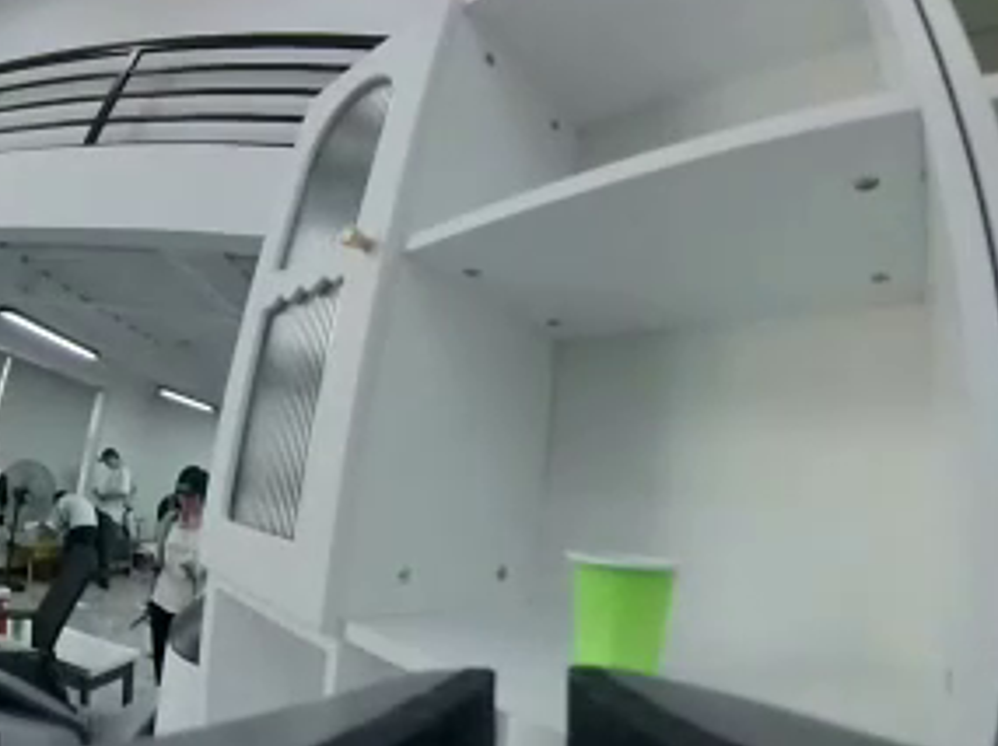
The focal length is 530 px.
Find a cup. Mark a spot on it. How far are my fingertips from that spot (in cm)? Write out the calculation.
Where the fingertips would meet: at (503, 644), depth ≈ 10.7 cm
Cup: at (625, 611), depth ≈ 29.5 cm
Ahead = object depth − fingertip depth = 29.5 − 10.7 = 18.8 cm
Right of the fingertips ≈ 5.9 cm
Down from the fingertips ≈ 7.3 cm
Straight-line distance = √(ahead² + right² + down²) = √(18.8² + 5.9² + 7.3²) = 21.0 cm
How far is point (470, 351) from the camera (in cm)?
50.8
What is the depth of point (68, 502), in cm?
497.7
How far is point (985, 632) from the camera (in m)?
0.154
